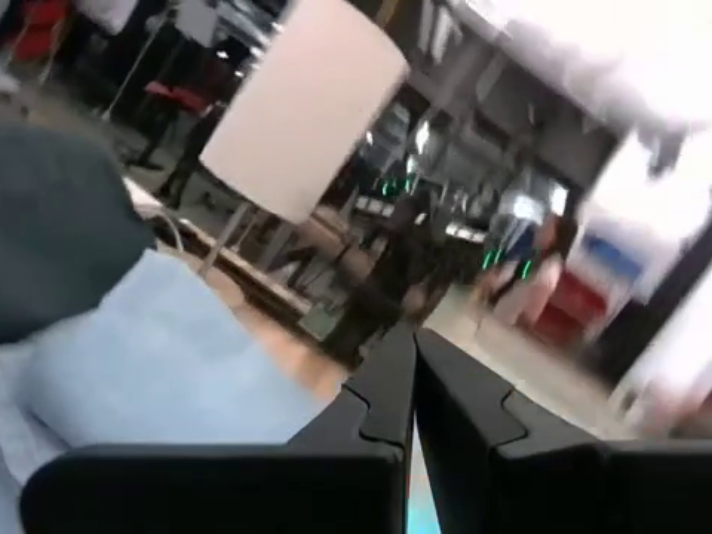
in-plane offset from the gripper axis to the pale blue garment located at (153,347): Left: 16.1 centimetres, down: 11.2 centimetres.
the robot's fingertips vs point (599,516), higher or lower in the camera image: Higher.
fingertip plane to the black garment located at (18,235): 26.0 centimetres.
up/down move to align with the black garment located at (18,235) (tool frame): Down: 4.4 centimetres.
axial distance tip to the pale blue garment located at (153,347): 20.5 centimetres.
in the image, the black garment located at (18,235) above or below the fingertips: Above.
